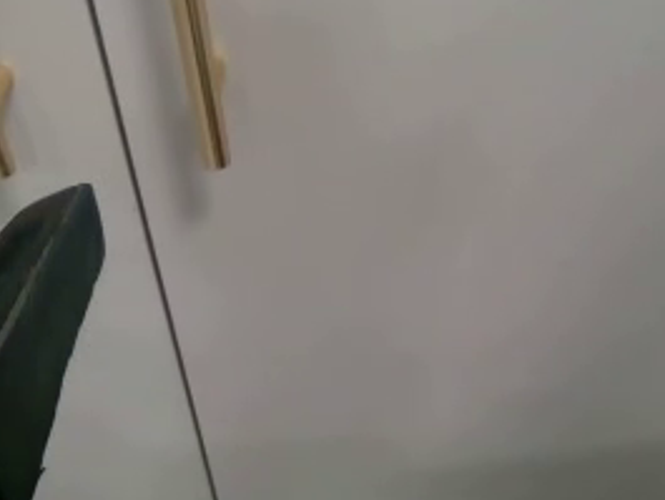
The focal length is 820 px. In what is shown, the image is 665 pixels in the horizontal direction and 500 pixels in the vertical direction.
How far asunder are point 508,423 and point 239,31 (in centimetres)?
27.5

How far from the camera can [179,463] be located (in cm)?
46.9

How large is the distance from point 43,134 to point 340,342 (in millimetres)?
170

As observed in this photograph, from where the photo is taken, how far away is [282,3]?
278 millimetres

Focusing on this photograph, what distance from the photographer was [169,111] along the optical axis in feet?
1.008

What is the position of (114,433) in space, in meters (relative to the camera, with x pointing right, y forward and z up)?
(-0.118, 0.446, -0.099)

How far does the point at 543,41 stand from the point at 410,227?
9.8cm

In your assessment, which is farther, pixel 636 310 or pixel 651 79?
pixel 636 310

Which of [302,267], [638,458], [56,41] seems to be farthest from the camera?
[638,458]

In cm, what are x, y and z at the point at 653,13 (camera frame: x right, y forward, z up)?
(11.3, 28.6, 8.3)

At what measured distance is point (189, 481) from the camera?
48.2 centimetres

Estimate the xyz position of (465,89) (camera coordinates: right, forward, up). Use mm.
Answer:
(50, 304, 60)

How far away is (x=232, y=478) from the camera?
482 millimetres

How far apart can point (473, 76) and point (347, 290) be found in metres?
0.120

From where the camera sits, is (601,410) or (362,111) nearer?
(362,111)

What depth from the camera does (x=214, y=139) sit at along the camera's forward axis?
291 mm

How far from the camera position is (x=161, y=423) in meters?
0.441

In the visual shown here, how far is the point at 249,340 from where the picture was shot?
397mm

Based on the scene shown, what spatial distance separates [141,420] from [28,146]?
0.590 ft

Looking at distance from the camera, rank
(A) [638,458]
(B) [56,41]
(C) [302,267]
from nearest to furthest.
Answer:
1. (B) [56,41]
2. (C) [302,267]
3. (A) [638,458]

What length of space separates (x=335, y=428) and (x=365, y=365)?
57mm

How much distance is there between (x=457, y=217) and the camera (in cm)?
34.9

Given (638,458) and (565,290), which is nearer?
(565,290)
